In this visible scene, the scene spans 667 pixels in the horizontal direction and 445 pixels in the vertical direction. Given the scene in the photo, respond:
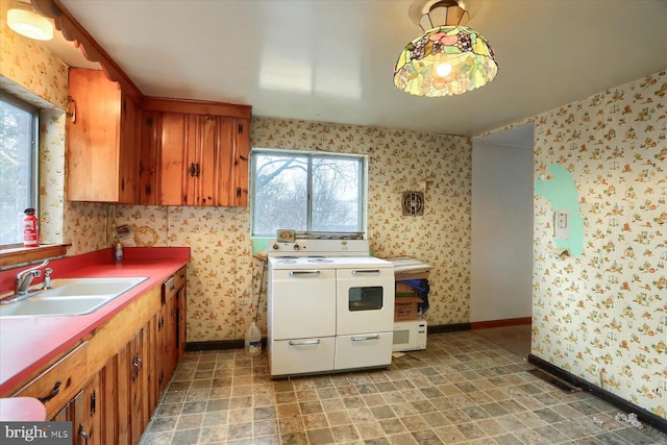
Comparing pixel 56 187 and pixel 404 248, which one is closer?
pixel 56 187

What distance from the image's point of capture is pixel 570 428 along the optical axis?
1.92 metres

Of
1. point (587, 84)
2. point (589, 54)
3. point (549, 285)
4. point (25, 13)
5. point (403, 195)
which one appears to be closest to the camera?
point (25, 13)

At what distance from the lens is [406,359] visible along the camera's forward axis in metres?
2.86

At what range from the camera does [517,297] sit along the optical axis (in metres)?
3.79

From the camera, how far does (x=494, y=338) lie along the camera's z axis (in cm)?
338

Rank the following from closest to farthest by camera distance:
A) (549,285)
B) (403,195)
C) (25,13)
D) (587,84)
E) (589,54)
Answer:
(25,13), (589,54), (587,84), (549,285), (403,195)

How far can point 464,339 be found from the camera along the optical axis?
3348 mm

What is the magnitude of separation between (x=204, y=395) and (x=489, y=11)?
288 centimetres

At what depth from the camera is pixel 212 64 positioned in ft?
6.53

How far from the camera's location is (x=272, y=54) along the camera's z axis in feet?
6.10

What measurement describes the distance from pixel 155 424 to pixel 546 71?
3.33 meters

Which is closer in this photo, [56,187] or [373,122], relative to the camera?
[56,187]

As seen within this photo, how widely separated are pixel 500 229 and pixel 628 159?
1684 mm

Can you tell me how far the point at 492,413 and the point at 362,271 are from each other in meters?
1.30

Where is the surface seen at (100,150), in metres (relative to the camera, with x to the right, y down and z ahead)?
(-1.61, -0.50, 2.11)

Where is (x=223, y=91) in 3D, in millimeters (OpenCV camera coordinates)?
(-865, -1033, 2402)

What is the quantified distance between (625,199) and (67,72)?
390cm

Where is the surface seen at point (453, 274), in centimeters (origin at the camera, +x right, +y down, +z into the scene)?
(140, 61, 356)

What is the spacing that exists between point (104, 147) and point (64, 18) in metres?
0.83

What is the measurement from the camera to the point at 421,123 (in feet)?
10.3

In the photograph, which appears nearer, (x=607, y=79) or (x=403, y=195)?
(x=607, y=79)

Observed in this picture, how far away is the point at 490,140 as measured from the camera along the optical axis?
3547 mm
